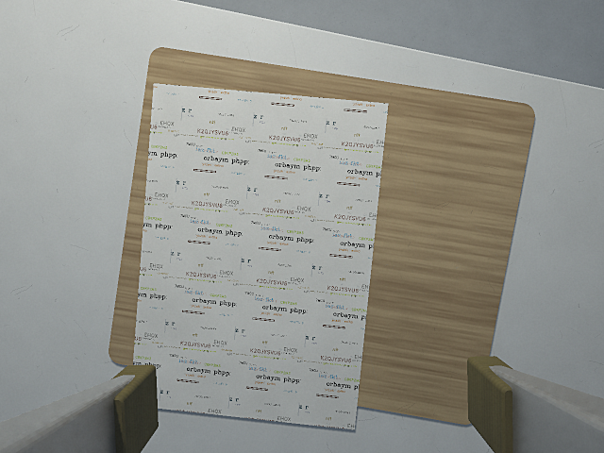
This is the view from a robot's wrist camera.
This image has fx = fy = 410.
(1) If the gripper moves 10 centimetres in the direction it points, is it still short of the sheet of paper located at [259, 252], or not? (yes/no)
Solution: yes
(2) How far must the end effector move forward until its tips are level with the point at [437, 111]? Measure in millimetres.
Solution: ~239 millimetres
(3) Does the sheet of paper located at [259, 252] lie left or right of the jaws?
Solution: left
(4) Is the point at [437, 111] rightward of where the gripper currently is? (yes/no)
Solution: yes
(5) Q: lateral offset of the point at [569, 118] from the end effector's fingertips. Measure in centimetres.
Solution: 22.9 centimetres right
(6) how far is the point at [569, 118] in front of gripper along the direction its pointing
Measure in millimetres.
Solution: ~239 millimetres
